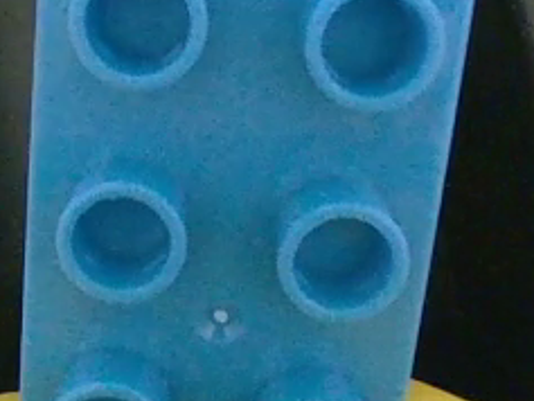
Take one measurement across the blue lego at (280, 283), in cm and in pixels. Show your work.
Actual size ≈ 3.1 cm
Endpoints: (24, 264), (422, 294)
Apparent size = √((422 − 24)² + (294 − 264)²) = 399 px
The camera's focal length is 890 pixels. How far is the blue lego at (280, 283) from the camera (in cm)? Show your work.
Depth = focal length × actual size / apparent size = 890 × 3.1 / 399 = 6.9 cm
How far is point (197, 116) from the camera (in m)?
0.065
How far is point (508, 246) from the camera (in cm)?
14.0
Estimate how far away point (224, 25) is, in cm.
6.3
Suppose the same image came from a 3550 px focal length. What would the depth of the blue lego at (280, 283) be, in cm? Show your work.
Depth = focal length × actual size / apparent size = 3550 × 3.1 / 399 = 27.6 cm
